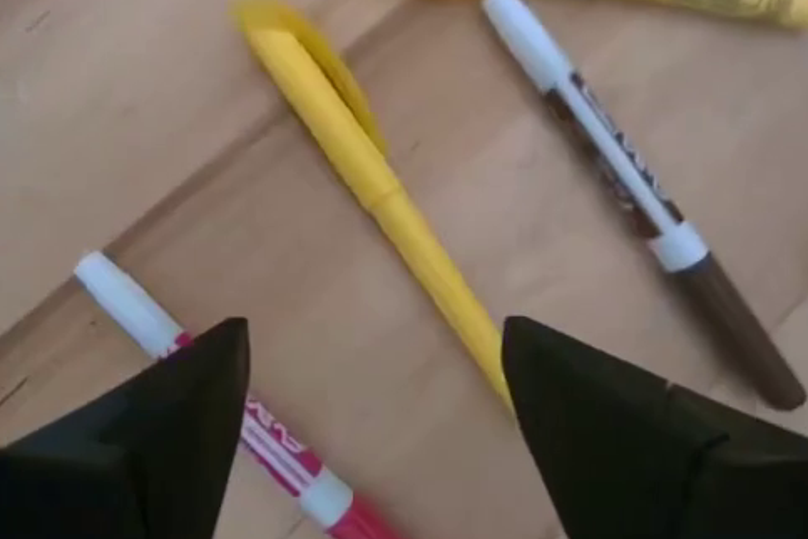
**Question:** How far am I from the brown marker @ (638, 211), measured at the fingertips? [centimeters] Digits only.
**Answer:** 8.9

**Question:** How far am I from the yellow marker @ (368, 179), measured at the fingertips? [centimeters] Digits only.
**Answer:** 5.0

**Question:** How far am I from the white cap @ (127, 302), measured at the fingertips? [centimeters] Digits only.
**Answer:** 6.9

